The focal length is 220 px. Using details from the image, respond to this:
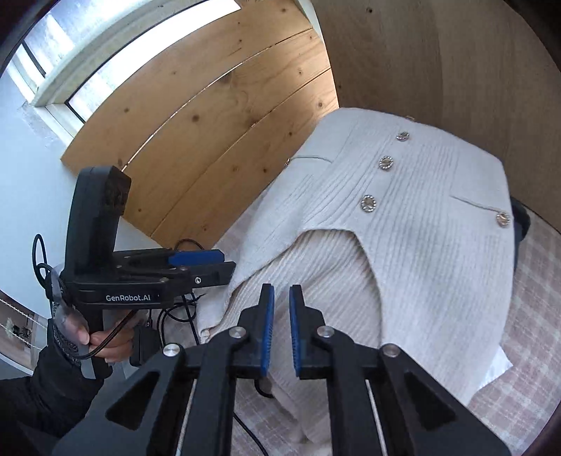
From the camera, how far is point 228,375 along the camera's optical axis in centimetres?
5.7

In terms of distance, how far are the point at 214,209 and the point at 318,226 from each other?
8.74 inches

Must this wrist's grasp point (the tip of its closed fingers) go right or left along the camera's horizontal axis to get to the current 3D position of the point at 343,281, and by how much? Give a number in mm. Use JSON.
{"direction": "right", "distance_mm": 38}

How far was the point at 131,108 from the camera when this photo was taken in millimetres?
184

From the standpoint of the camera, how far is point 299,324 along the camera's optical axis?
0.09 metres

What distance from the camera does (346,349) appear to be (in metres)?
0.07

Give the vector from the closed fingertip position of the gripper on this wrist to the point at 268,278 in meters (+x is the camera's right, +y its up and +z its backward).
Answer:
(-0.008, 0.009, -0.011)

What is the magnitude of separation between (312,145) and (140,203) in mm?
232

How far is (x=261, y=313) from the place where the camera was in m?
0.10

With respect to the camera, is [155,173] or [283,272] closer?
[283,272]

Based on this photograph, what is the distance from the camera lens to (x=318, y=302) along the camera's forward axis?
5.02 inches

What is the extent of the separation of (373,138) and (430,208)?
0.249 ft

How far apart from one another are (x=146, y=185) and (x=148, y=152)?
45mm

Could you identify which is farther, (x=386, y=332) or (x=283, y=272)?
(x=283, y=272)

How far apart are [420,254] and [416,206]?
1.23 inches

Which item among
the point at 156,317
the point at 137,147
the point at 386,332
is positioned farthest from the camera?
the point at 156,317

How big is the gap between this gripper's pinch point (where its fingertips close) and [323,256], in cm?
3.6

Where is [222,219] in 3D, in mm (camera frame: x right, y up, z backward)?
(-90, 27, -333)

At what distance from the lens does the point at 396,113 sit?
22.3 centimetres

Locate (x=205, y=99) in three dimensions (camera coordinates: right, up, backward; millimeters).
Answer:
(-98, 182, -232)

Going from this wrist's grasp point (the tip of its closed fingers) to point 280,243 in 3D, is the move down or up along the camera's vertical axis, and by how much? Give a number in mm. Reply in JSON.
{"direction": "up", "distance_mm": 32}

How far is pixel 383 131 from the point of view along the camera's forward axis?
149 millimetres

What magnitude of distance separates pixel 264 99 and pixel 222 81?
7.2 cm

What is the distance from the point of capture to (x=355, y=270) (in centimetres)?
12.4

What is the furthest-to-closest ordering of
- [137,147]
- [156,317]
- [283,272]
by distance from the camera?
1. [156,317]
2. [137,147]
3. [283,272]

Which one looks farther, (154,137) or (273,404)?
(154,137)

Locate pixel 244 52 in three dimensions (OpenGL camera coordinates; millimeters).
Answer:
(-49, 262, -221)
